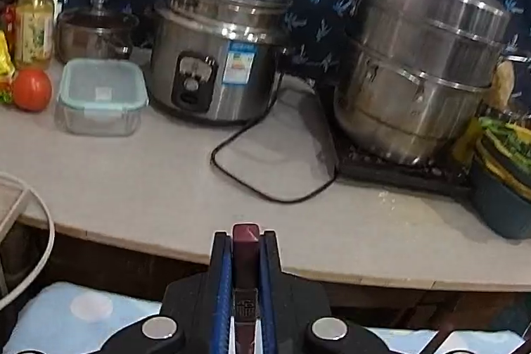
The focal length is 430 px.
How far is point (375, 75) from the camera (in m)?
0.675
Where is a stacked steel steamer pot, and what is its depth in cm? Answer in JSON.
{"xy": [422, 62], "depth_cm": 62.9}
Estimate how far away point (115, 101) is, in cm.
66.9
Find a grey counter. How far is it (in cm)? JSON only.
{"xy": [173, 188], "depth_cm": 61.3}
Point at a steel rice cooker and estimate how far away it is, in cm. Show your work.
Location: (219, 54)
Endpoints: (153, 34), (278, 60)
Size in pixels = √((278 - 153)² + (60 - 34)²) = 128 px
Physical size ≈ 22.8 cm
Distance = focal length · physical size / size in pixels = 430 · 22.8 / 128 = 76.6 cm
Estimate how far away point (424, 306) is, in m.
0.772
